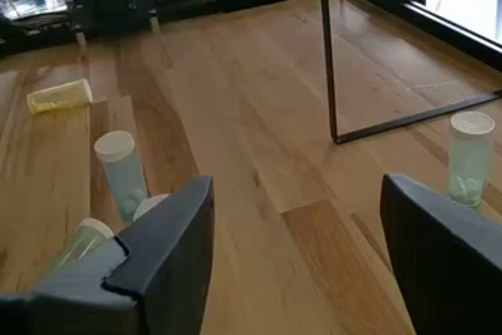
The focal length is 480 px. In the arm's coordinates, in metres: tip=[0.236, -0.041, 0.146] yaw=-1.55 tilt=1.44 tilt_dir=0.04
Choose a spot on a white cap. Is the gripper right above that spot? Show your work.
White cap: pixel (116, 142)
Where the gripper would land: below the image
Gap right in the image ≈ -0.122 m
Gap up in the image ≈ 0.196 m
Image right, in the arm's axes = (cos(yaw), sin(yaw)) = (cos(-1.55), sin(-1.55)) = (0.021, -1.000)
Image up, in the arm's axes = (-sin(yaw), cos(yaw)) = (1.000, 0.021)
Move = gap right × image right + gap up × image up = -0.122 × (0.021, -1.000) + 0.196 × (1.000, 0.021) = (0.193, 0.126) m
Goal = tip + move = (0.236, -0.041) + (0.193, 0.126) = (0.429, 0.085) m
Distance to move = √(0.193² + 0.126²) = 0.230 m
Lined up (within 0.02 m)? 0.230 ≥ 0.02, so no
